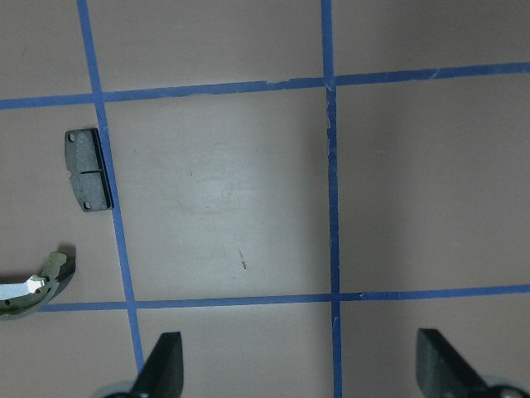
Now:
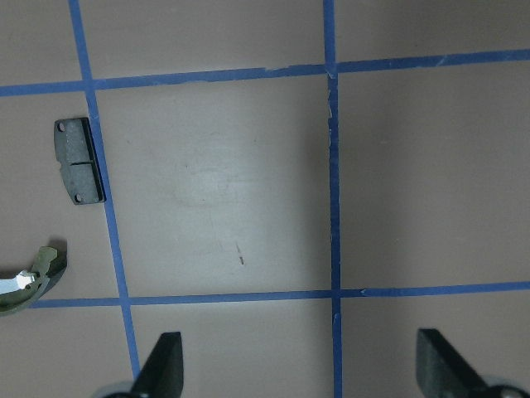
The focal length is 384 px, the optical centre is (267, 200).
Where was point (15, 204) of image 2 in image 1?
[26, 211]
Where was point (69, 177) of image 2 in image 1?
[78, 185]
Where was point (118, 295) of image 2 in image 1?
[125, 299]
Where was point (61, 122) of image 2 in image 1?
[72, 133]
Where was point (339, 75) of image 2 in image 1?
[338, 87]
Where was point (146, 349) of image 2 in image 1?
[149, 350]
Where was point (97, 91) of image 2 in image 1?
[106, 103]
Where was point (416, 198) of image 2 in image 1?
[412, 205]
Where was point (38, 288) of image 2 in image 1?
[48, 292]
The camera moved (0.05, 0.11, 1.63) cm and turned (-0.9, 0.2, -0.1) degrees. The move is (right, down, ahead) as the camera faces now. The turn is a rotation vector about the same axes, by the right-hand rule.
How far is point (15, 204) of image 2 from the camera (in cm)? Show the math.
Match in image 1: (26, 211)
Lens distortion: small
Without the rotation = (26, 211) rotated by (0.9, -0.2, 0.1) degrees = (24, 205)
Disparity in x = 24 - 15 = 9 px, too small to triangulate
Estimated depth ≈ 42.0 cm
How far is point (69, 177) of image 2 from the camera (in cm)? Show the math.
Match in image 1: (78, 185)
Lens distortion: small
Without the rotation = (78, 185) rotated by (0.9, -0.2, 0.1) degrees = (76, 179)
Disparity in x = 76 - 69 = 7 px, too small to triangulate
Estimated depth ≈ 40.3 cm
